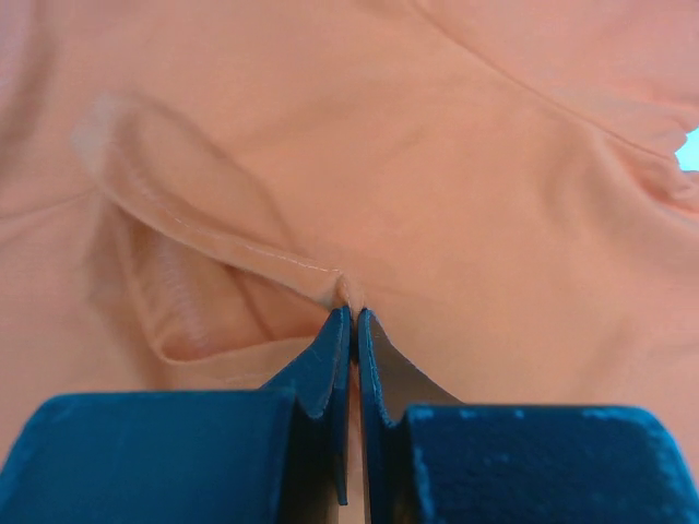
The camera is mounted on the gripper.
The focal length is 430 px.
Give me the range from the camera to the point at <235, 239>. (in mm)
167
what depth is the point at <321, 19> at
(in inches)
6.9
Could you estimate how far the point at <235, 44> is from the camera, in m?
0.172
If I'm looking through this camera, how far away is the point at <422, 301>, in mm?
189
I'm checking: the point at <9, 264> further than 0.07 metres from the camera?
Yep
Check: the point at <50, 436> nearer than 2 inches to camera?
Yep
